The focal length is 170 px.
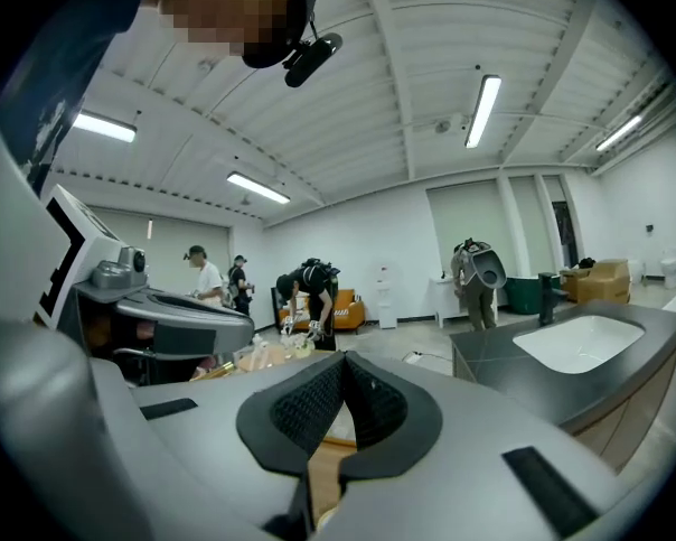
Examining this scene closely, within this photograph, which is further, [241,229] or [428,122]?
[241,229]

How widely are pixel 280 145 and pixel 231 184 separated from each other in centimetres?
130.5

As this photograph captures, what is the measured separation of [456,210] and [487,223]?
2.170 ft

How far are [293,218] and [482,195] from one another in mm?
4171

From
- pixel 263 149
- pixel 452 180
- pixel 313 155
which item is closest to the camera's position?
pixel 263 149

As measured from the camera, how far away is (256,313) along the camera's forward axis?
3.876 meters

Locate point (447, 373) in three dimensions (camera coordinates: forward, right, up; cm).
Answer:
(124.7, 99.7, -95.8)

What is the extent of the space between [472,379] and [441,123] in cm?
225.0

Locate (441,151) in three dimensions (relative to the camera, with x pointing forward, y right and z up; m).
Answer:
(2.174, 1.689, 1.973)

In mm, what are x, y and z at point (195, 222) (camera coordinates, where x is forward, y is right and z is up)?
(2875, -2957, 986)

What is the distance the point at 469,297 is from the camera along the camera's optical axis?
1.639m

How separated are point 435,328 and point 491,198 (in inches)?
106.38

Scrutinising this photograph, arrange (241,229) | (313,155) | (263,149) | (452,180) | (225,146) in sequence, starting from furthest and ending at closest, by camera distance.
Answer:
(241,229), (452,180), (313,155), (263,149), (225,146)

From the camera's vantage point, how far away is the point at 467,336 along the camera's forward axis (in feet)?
1.605

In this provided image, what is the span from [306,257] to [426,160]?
10.338 ft

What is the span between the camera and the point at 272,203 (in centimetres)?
353.2

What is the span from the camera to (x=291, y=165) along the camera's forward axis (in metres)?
2.358

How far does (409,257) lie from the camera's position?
2977mm

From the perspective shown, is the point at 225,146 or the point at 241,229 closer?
the point at 225,146

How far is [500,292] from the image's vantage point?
7.192 feet

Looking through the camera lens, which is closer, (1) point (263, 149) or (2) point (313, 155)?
(1) point (263, 149)

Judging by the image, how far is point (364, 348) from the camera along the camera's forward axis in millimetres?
2202

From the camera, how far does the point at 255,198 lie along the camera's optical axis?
3.218m
